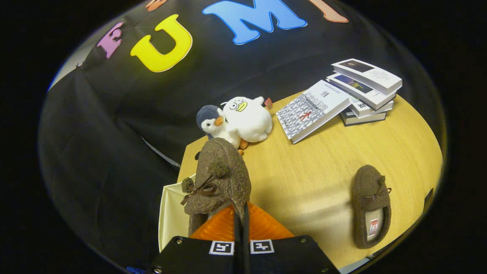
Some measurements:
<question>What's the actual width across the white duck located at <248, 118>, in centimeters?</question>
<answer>14.8 centimeters</answer>
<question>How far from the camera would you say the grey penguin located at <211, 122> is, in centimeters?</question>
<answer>42.9 centimeters</answer>
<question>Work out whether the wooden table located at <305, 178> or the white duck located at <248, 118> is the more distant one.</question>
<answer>the white duck</answer>
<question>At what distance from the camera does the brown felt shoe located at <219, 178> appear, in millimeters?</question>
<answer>147 millimeters</answer>
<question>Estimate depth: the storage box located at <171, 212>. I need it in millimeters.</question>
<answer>329 millimeters</answer>
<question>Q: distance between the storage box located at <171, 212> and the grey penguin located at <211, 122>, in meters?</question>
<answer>0.339 meters</answer>
